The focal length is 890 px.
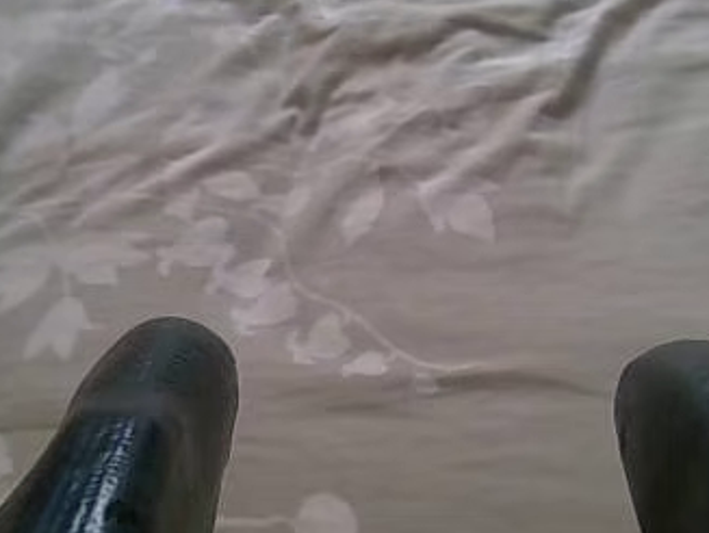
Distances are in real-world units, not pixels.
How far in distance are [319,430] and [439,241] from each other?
0.099 metres

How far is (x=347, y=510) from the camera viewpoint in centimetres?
30.4

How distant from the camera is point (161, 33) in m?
0.473

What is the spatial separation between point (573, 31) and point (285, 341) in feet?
0.725

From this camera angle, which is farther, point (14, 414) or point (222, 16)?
point (222, 16)

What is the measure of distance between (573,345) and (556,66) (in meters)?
0.159

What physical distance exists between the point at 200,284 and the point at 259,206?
4.7 cm

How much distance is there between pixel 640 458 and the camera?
9.7cm

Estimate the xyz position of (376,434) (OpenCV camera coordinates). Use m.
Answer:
(0.007, 0.063, 0.320)

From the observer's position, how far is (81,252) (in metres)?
0.388

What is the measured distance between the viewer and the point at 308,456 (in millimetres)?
318

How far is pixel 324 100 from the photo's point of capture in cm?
43.1

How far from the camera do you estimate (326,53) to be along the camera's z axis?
452 mm

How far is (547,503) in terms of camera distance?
11.73 inches

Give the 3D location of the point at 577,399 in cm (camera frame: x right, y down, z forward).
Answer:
(8.2, 5.0, 32.0)

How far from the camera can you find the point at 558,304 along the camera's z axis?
346 mm

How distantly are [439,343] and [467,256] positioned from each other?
0.044 m

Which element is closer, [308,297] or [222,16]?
[308,297]

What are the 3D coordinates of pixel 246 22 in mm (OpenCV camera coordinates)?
(-59, -128, 472)
